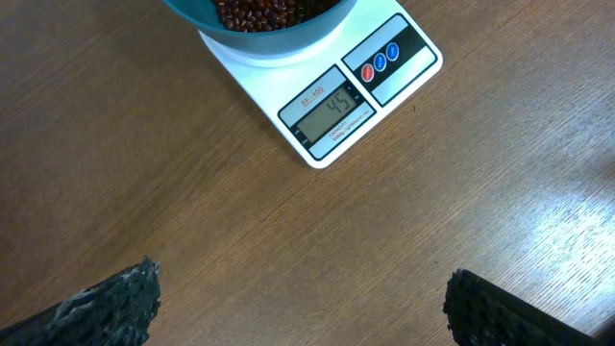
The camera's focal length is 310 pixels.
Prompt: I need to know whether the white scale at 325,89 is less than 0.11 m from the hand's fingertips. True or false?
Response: False.

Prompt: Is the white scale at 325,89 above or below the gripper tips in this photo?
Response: Above.

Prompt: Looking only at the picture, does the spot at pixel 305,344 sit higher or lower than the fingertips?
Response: Lower.

